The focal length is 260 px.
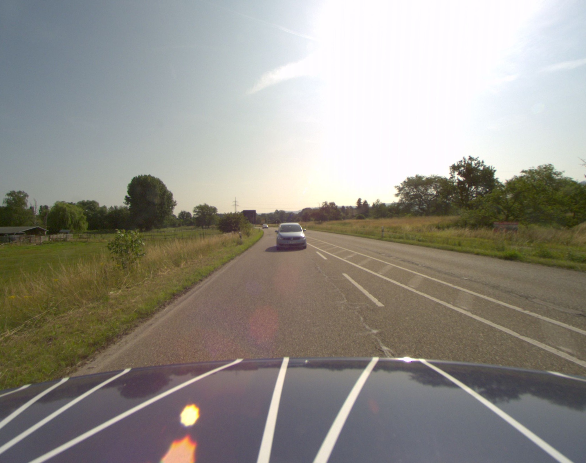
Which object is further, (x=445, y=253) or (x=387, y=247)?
(x=387, y=247)

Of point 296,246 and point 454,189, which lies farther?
point 454,189

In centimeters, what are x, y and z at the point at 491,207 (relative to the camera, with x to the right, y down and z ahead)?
(1587, -193, 2158)

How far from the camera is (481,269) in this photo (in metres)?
8.32

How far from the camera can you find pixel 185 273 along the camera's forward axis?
9.72m

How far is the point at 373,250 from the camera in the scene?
1450 centimetres

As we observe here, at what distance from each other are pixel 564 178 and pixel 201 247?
2008 inches

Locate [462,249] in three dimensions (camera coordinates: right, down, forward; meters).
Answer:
(7.60, 0.82, 12.12)

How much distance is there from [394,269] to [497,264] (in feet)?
12.0

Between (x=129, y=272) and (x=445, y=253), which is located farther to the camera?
(x=445, y=253)

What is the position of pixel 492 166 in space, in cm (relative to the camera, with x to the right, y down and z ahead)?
(2920, -954, 3936)

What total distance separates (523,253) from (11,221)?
10544 cm

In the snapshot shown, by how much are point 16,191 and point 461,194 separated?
105820mm

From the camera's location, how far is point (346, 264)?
10101 mm

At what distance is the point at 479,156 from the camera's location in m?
37.8

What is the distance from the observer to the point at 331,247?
54.3 feet

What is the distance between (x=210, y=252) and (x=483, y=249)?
46.9 feet

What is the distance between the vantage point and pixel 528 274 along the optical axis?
747 cm

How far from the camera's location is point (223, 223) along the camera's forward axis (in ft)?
117

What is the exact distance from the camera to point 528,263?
8731 millimetres

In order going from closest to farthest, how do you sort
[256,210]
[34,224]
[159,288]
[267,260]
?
[159,288]
[267,260]
[256,210]
[34,224]

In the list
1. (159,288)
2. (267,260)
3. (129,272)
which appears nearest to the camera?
(159,288)

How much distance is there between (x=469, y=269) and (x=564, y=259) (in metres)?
4.09
